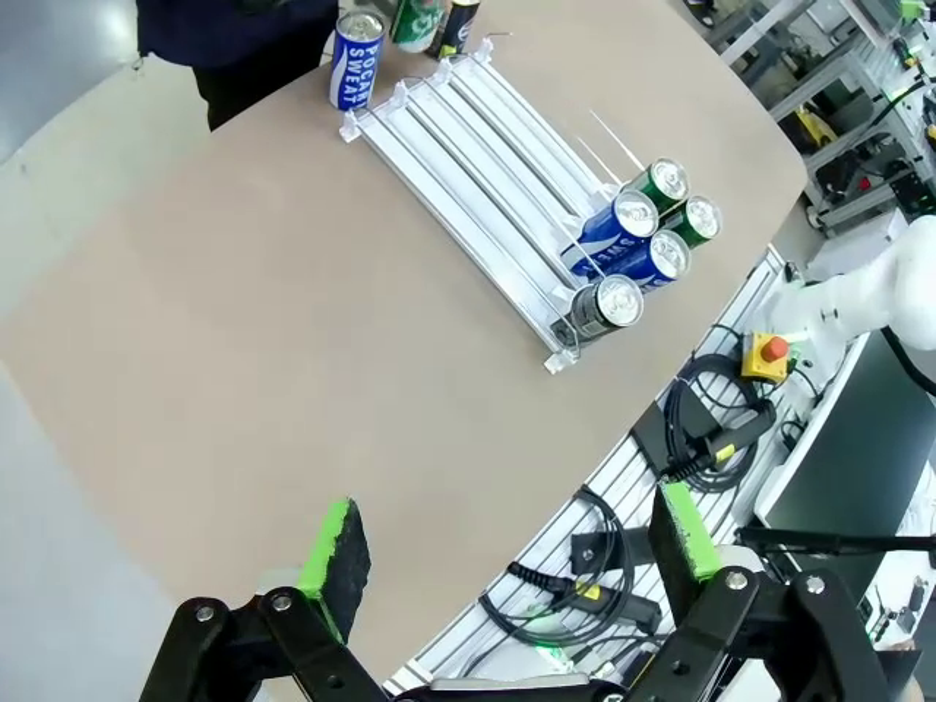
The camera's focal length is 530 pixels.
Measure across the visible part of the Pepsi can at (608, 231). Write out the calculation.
Real size ≈ 4.9 cm
Edge pixels: (594, 215), (624, 251)
Apparent size = √((624 − 594)² + (251 − 215)²) = 47 px
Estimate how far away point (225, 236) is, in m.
0.524
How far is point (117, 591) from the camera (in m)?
1.127
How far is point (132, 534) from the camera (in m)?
0.450
